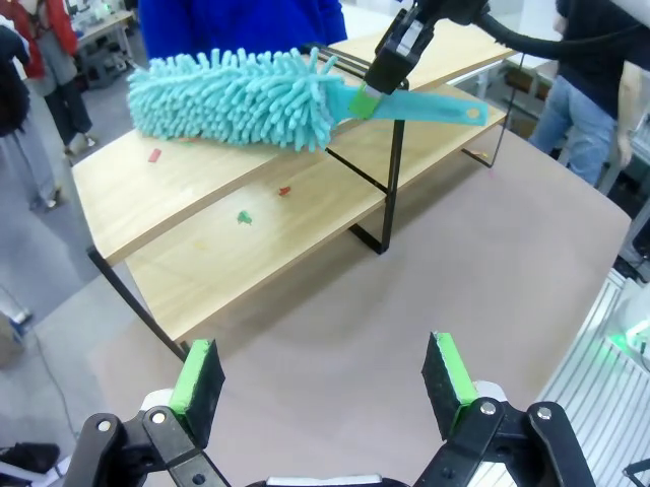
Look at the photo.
<question>Which is closer: the surface at (x=411, y=160), the surface at (x=104, y=21)?
a. the surface at (x=411, y=160)
b. the surface at (x=104, y=21)</question>
<answer>a</answer>
<question>What's the depth to the surface at (x=77, y=327)?
a. 51.6 cm
b. 148.9 cm
c. 87.7 cm</question>
<answer>b</answer>
<question>Which is the closer of the two, the surface at (x=203, y=287) or the surface at (x=113, y=100)?
a. the surface at (x=203, y=287)
b. the surface at (x=113, y=100)</question>
<answer>a</answer>
<question>Tell me how far it is between the surface at (x=113, y=100) and the surface at (x=411, y=160).
a. 487.0 cm
b. 141.2 cm
c. 213.4 cm
d. 322.4 cm</question>
<answer>d</answer>
<question>Is the surface at (x=467, y=354) nearer to the point the photo was taken from than the surface at (x=180, y=207)?
a. No
b. Yes</question>
<answer>a</answer>
<question>What's the 3D distance the surface at (x=467, y=354) to the surface at (x=180, y=207)?
a. 28.4 cm
b. 50.3 cm</question>
<answer>b</answer>
